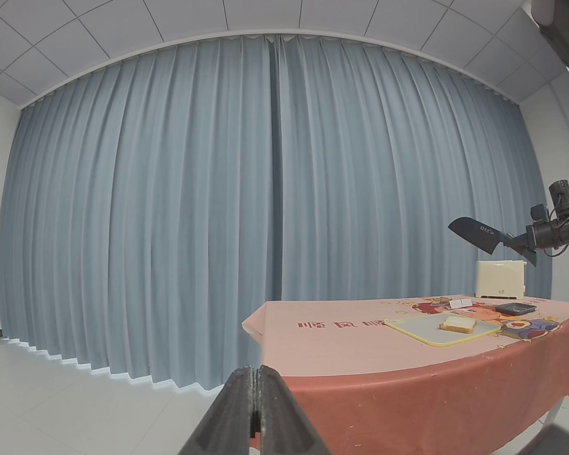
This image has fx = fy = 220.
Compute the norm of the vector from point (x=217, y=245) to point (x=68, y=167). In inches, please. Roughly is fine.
62 inches
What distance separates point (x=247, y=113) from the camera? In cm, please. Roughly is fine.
146 centimetres
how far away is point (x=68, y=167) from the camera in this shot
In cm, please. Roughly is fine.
128 centimetres
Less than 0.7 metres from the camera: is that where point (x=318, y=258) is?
no
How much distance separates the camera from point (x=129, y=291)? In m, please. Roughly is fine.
1.21 metres
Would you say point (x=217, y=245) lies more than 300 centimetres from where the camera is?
no
